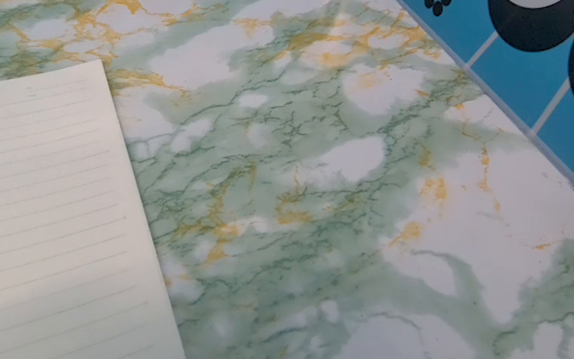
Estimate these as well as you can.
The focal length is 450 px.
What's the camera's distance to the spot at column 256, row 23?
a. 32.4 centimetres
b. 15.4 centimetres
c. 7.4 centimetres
a. 32.4 centimetres
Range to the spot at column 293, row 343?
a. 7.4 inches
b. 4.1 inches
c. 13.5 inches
a. 7.4 inches
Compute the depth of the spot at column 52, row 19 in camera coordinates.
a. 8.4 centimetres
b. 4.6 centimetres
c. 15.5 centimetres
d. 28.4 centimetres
d. 28.4 centimetres
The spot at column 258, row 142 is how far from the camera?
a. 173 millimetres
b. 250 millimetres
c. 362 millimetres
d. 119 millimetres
b. 250 millimetres
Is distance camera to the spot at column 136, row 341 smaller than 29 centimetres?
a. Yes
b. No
a. Yes
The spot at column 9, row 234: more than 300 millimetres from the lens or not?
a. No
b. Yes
a. No
